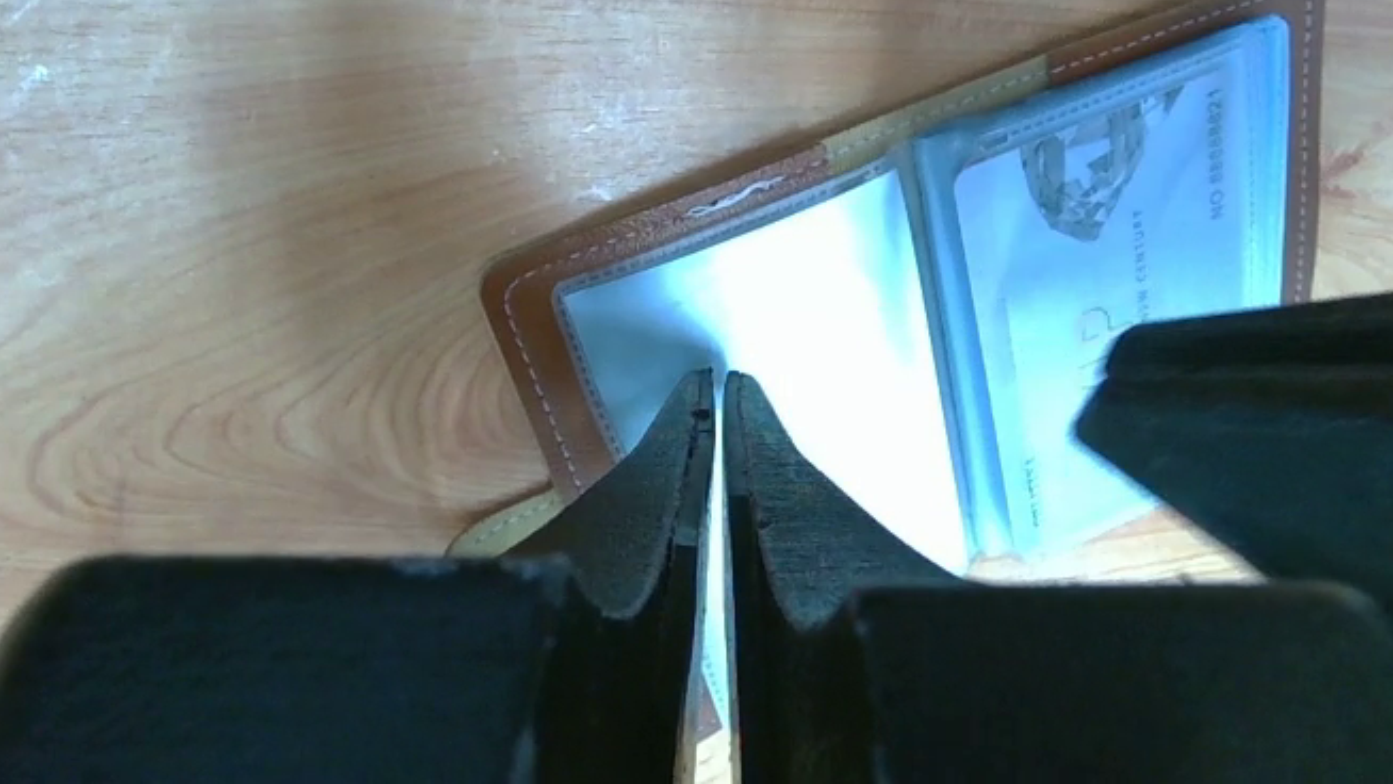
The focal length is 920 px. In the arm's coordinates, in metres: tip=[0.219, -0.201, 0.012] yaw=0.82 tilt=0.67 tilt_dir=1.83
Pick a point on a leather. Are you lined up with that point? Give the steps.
Leather: at (710, 207)
Where the gripper would land if lowered vertically: (699, 372)
Gap right in the image ≈ 0.002 m
Gap up in the image ≈ 0.029 m
Image right, in the arm's axes = (cos(yaw), sin(yaw)) = (cos(0.82), sin(0.82)) = (0.682, 0.731)
Image up, in the arm's axes = (-sin(yaw), cos(yaw)) = (-0.731, 0.682)
Move = gap right · image right + gap up · image up = 0.002 · (0.682, 0.731) + 0.029 · (-0.731, 0.682) = (-0.020, 0.021) m
New position = tip + move = (0.219, -0.201) + (-0.020, 0.021) = (0.199, -0.180) m
Distance to move = √((-0.020)² + 0.021²) = 0.029 m
Lined up (within 0.02 m)? 0.029 ≥ 0.02, so no
